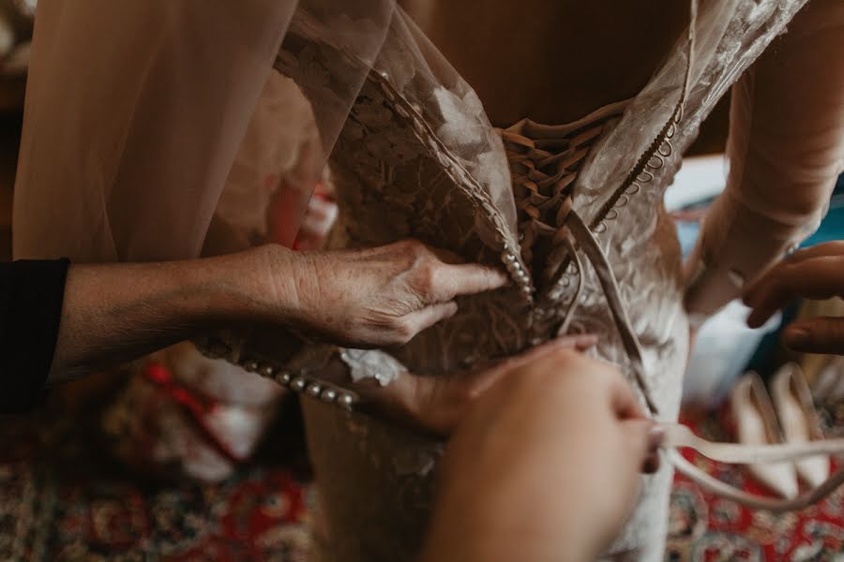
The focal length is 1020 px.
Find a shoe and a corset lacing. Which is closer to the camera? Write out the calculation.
Shoe: at (799, 420), depth ≈ 164.2 cm
Corset lacing: at (565, 226), depth ≈ 73.0 cm
Compare the depths: 73.0 < 164.2
Answer: corset lacing
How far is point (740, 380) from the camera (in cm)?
169.9
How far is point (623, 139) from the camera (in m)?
0.68
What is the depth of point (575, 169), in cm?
71.1
